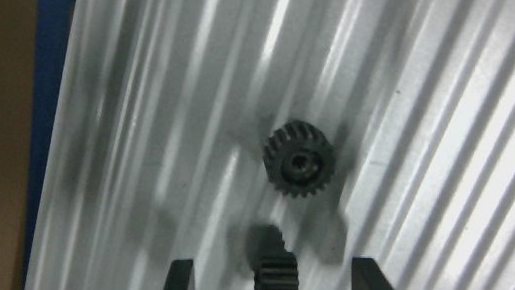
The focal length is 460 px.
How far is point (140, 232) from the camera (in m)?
0.159
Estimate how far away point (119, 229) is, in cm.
15.9
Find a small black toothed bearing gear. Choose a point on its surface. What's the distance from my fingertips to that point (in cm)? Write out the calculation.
Where the fingertips would meet: pixel (272, 283), depth ≈ 16.0 cm
Small black toothed bearing gear: pixel (299, 158), depth ≈ 14.2 cm
Forward = object depth - fingertip depth = 14.2 - 16.0 = -1.8 cm
Right of the fingertips ≈ 0.7 cm
Down from the fingertips ≈ -4.5 cm
Total distance = √(forward² + right² + down²) = √((-1.8)² + 0.7² + (-4.5)²) = 4.9 cm
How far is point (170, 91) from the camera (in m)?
0.144
